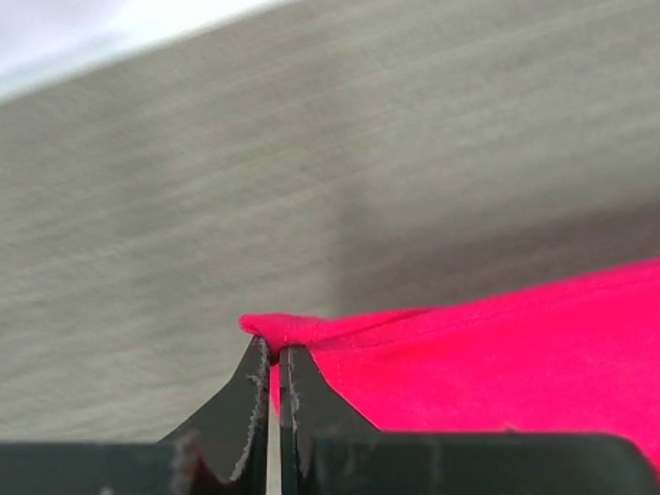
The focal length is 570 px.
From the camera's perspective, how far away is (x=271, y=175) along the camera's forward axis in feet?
0.772

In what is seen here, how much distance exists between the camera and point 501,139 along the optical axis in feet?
0.731

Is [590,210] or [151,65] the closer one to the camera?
[590,210]

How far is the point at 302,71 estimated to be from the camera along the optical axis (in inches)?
9.19

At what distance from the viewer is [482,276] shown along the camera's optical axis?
22.4 cm

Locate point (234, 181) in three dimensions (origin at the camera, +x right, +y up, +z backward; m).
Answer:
(-0.040, 0.028, -0.237)

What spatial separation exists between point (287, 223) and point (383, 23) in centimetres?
8.7

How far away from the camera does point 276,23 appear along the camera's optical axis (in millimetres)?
235

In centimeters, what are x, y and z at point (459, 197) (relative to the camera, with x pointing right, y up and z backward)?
(5.0, 1.9, -22.5)

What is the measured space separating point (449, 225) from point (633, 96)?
0.080 metres

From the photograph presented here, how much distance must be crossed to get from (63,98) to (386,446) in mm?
260

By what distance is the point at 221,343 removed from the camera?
0.238 m

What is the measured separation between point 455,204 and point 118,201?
14.4 centimetres

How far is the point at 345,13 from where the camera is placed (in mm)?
231

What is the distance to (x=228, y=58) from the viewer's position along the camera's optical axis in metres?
0.238

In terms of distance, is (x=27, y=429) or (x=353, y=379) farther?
(x=27, y=429)

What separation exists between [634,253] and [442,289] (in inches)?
2.81

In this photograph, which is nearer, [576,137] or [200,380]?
[576,137]

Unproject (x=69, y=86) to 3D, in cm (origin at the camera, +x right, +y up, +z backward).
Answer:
(-11.7, 7.2, -24.8)

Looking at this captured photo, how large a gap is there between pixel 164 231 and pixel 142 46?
8.1 cm

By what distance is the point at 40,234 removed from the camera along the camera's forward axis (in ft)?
0.821
